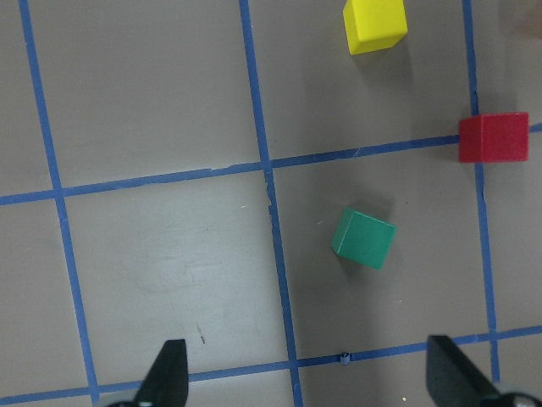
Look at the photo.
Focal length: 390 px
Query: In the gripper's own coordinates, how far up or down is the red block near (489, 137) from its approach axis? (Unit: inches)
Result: 3.9 in up.
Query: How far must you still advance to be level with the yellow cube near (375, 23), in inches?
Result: 9.8 in.
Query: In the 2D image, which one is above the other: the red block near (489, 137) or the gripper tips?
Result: The red block near (489, 137).
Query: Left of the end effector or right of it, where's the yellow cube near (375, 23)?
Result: Right.
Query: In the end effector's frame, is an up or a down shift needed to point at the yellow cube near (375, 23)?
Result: Up.
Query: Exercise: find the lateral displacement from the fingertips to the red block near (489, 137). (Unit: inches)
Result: 8.1 in to the right.
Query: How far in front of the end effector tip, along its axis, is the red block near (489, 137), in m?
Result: 0.246 m.
